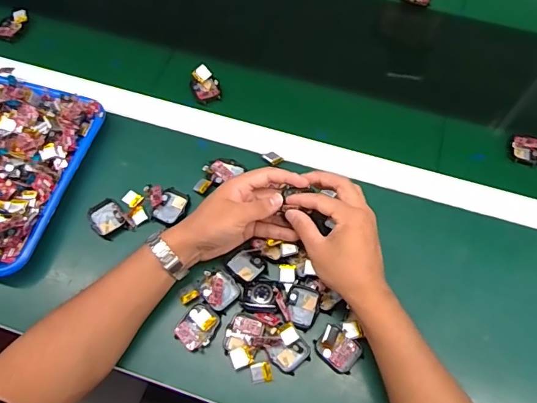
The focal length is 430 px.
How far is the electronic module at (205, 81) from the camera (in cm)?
61.3
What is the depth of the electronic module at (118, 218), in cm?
53.1
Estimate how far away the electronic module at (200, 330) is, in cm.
47.2
